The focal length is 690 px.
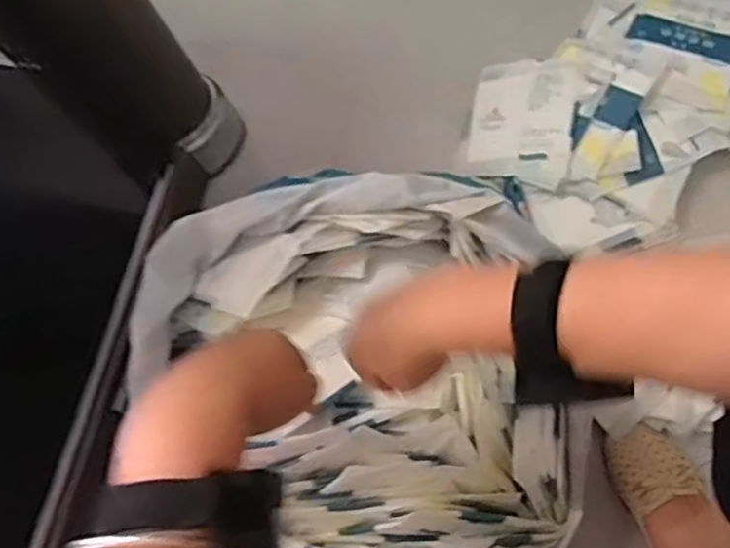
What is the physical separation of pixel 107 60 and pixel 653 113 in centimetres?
61.8

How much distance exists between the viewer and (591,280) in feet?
1.038

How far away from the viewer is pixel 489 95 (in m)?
0.967

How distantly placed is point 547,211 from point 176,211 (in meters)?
0.455

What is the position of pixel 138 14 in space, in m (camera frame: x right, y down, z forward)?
(-0.218, -0.259, 0.839)

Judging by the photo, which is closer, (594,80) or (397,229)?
(397,229)

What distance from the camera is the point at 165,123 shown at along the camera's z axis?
0.923 meters

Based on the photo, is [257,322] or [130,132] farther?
[130,132]

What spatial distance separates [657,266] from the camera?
0.295 meters

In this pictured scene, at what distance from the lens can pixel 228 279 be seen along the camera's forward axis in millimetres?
697

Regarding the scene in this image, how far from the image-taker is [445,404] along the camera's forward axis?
0.627 meters

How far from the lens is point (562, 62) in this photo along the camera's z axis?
919mm

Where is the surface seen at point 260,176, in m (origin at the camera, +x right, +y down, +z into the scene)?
(-0.135, -0.131, 1.077)

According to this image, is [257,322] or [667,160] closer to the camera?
[257,322]

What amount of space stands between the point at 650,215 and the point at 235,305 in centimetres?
51.4

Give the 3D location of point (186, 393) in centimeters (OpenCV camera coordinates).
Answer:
(-7.7, 5.6, 33.3)

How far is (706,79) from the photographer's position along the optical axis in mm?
827

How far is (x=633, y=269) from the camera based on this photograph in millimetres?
303

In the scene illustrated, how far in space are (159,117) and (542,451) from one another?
2.001 feet

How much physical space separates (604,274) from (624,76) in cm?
64.6

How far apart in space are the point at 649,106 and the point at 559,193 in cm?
16.0
